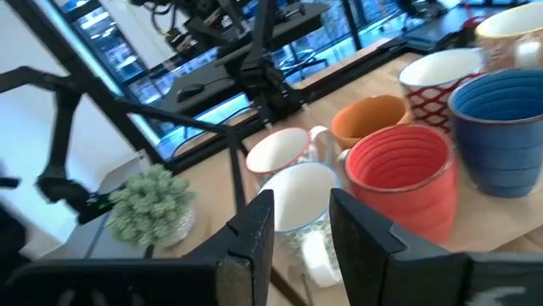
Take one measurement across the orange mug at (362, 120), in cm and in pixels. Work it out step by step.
True size ≈ 8.7 cm
Opposite edges: (333, 133), (406, 102)
Size in pixels = √((406 − 333)² + (133 − 102)²) = 79 px
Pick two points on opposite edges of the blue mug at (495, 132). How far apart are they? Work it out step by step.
True size ≈ 12.3 cm
Opposite edges: (495, 72), (495, 195)
Size in pixels = 195 − 72 = 123 px
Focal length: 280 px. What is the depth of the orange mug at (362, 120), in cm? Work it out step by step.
Distance = focal length × true size / size in pixels = 280 × 8.7 / 79 = 30.8 cm
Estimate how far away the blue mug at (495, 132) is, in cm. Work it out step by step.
Distance = focal length × true size / size in pixels = 280 × 12.3 / 123 = 28.0 cm
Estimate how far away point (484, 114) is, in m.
0.276
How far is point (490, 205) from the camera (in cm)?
27.4
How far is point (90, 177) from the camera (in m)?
3.135
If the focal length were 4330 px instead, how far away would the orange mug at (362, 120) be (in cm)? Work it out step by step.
Distance = focal length × true size / size in pixels = 4330 × 8.7 / 79 = 476.8 cm
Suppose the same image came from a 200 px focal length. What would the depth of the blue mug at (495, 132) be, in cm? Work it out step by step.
Distance = focal length × true size / size in pixels = 200 × 12.3 / 123 = 20.0 cm
